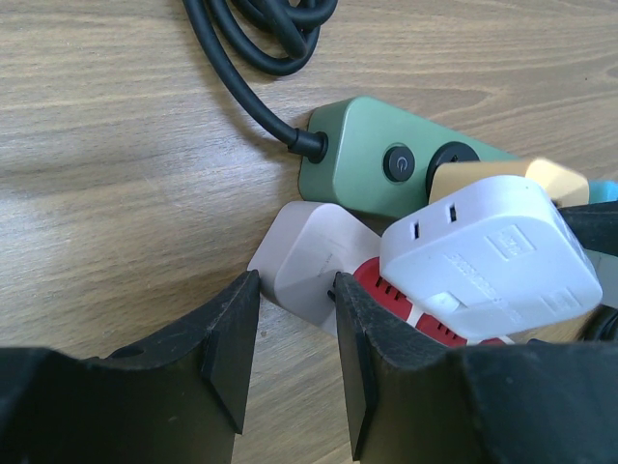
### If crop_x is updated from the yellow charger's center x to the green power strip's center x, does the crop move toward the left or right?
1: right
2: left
2: left

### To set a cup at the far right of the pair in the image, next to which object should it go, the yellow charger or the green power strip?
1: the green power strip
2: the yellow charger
2: the yellow charger

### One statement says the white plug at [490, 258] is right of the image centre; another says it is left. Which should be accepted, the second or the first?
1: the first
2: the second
1: the first

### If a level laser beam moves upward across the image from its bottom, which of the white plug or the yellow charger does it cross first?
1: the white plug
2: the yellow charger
1: the white plug

